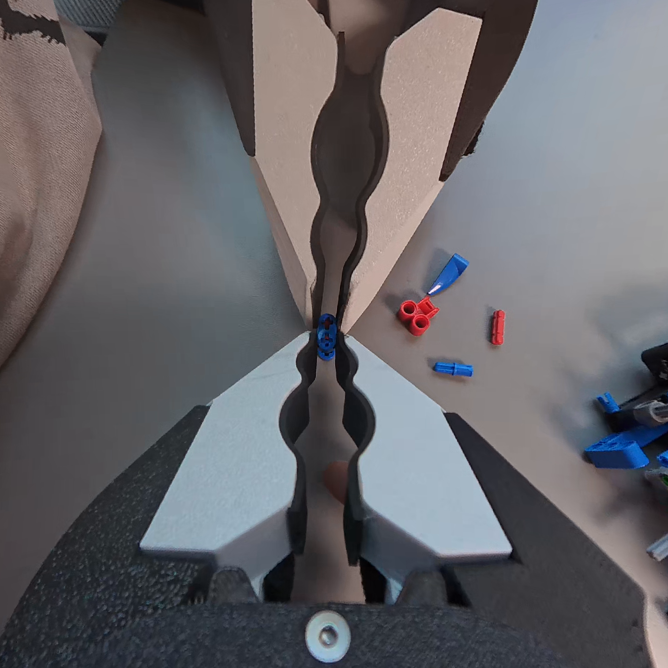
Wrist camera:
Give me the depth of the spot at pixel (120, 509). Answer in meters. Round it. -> Maybe 0.07 meters.
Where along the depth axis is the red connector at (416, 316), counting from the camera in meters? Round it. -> Approximately 0.16 meters.
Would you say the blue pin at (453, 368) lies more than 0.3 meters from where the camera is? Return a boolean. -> false
